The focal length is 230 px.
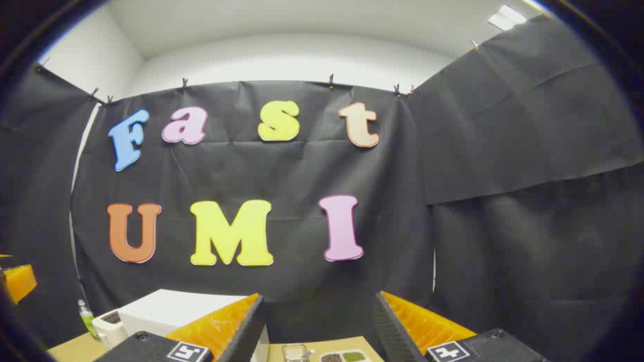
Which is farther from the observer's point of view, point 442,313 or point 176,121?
point 176,121

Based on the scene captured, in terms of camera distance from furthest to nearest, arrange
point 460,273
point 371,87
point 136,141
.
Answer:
point 371,87, point 136,141, point 460,273

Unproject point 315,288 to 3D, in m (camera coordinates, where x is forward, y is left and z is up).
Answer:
(0.820, 0.025, -0.499)

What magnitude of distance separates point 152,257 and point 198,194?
400 millimetres

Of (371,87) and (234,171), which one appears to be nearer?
(234,171)

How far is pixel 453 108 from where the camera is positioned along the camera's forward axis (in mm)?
833

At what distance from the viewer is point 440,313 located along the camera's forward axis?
2.406 feet

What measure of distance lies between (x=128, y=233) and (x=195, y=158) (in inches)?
20.52

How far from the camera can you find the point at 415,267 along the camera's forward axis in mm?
876

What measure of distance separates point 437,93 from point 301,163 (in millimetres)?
797

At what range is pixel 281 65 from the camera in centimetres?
131.9

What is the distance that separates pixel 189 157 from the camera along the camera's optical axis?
90.6 centimetres

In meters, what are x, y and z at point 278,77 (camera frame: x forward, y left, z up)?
(1.251, 0.263, 0.756)

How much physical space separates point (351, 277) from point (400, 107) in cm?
105.5

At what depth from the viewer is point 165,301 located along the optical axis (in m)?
0.52

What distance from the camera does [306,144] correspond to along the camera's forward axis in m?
1.04

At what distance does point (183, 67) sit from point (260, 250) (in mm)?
1554

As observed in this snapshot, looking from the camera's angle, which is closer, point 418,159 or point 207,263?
point 207,263

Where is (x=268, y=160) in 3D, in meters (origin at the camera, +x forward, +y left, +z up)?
(0.977, 0.235, 0.110)

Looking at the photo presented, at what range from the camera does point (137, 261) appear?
2.223 ft

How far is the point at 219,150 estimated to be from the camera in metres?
0.95

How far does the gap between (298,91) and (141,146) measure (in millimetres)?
897

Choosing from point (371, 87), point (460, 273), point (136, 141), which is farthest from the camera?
point (371, 87)
